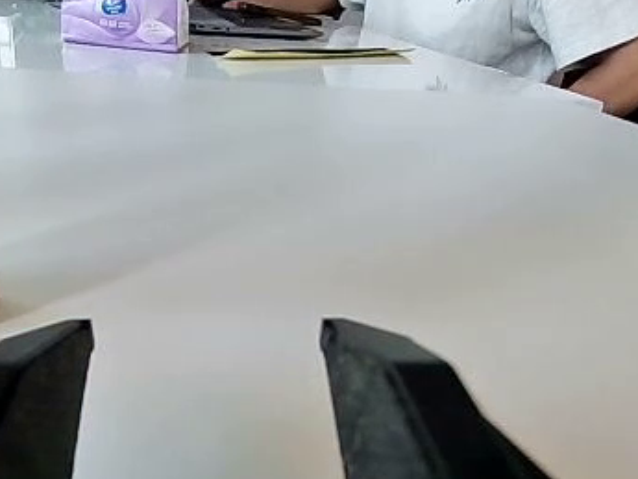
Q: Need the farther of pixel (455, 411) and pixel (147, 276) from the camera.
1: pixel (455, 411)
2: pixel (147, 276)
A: 2
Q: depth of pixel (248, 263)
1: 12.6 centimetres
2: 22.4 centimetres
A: 2
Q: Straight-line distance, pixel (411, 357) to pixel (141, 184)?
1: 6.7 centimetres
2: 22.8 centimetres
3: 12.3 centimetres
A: 2
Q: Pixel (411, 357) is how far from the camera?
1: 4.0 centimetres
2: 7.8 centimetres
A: 2
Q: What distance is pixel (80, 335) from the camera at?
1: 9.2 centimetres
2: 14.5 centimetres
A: 1
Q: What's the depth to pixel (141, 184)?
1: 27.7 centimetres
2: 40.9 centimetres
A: 1
